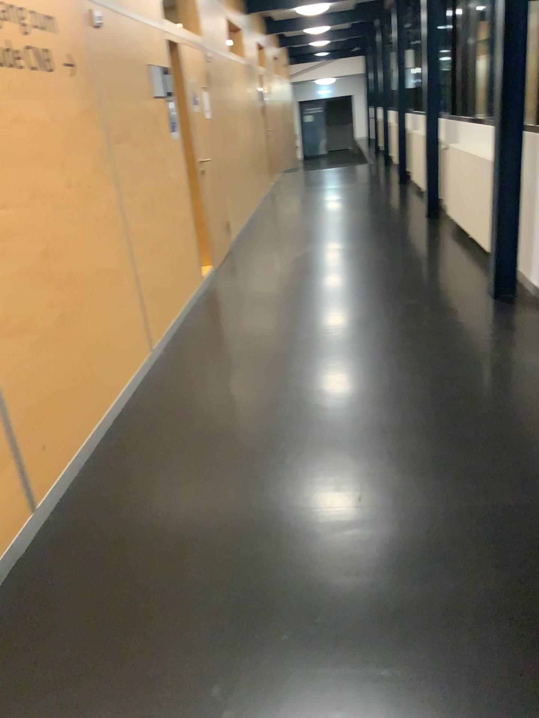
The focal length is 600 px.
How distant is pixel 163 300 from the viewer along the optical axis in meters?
4.22

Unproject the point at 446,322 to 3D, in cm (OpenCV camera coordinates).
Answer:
(116, -19, 386)

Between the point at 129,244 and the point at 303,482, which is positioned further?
the point at 129,244

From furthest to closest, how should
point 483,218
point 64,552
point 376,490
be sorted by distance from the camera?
point 483,218 > point 376,490 > point 64,552

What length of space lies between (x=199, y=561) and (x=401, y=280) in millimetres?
3312

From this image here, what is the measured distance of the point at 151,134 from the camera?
13.6ft

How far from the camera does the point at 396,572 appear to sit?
6.23 feet

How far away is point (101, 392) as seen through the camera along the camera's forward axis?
3.04 meters

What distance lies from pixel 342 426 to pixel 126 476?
3.30 ft

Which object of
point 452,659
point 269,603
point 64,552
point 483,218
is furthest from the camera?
point 483,218

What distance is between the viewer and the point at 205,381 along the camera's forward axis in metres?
3.44

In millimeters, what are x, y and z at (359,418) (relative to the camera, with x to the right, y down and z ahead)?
(436, 320, 2846)

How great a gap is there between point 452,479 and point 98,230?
211cm

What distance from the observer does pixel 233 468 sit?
2.56 m

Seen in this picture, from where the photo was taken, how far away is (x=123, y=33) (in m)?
3.72

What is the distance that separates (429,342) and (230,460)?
1585 mm

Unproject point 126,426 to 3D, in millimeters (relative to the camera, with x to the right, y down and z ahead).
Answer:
(-729, 387, 3057)

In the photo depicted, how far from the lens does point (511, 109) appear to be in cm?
376

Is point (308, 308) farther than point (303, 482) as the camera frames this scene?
Yes

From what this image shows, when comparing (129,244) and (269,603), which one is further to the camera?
(129,244)

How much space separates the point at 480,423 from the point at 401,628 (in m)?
1.22

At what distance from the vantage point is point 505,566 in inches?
73.6

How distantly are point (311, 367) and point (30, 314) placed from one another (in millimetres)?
1624
